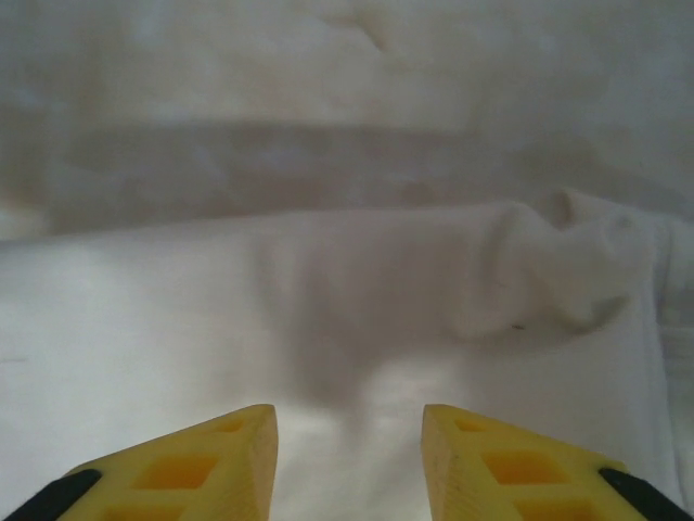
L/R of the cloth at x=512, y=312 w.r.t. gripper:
right
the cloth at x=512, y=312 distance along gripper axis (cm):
3.4
